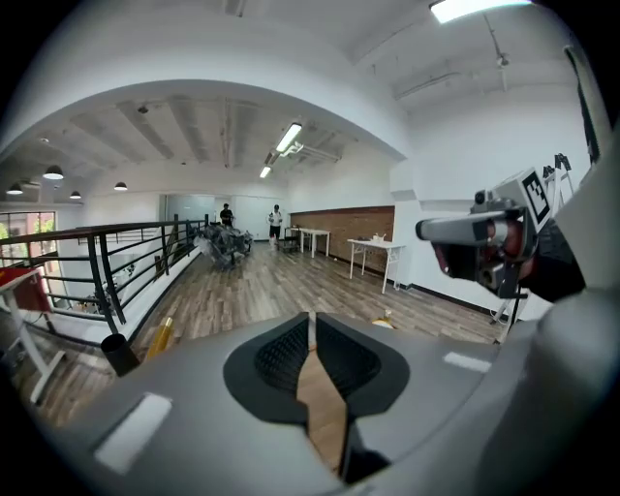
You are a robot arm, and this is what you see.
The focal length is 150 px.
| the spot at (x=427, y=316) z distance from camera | 1.39 meters. |
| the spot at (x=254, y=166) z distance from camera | 5.31 meters. |
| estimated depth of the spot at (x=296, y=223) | 6.09 meters. |
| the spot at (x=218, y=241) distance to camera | 3.76 meters. |
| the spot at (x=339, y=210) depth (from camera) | 3.83 meters. |
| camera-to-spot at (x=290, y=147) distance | 3.01 meters. |
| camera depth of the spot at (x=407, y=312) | 1.52 meters. |
